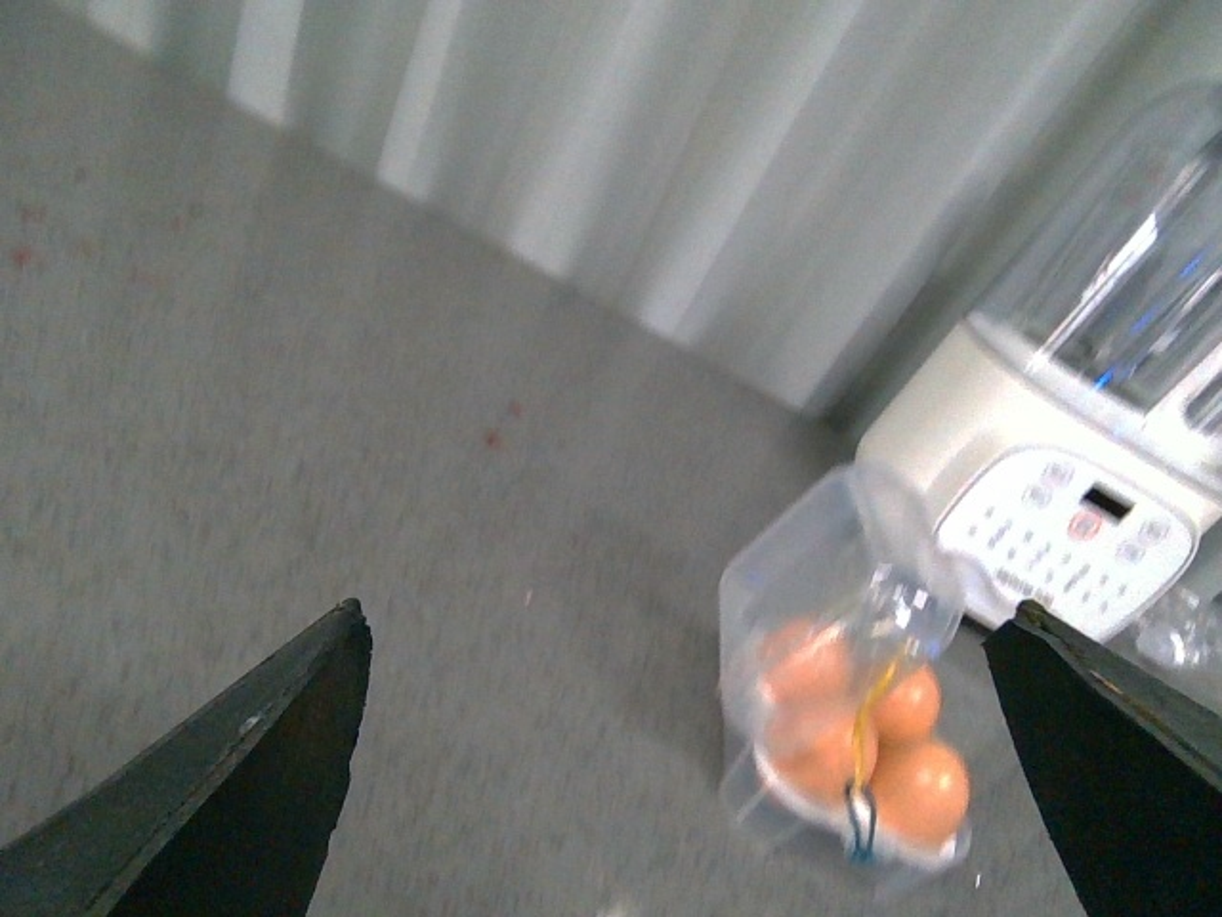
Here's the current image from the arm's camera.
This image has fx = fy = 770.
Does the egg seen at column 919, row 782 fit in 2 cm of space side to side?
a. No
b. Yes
a. No
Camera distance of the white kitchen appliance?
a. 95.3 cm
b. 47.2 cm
b. 47.2 cm
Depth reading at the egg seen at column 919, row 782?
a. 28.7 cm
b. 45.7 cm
a. 28.7 cm
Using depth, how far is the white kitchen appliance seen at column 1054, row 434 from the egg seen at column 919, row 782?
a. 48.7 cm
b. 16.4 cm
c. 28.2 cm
c. 28.2 cm
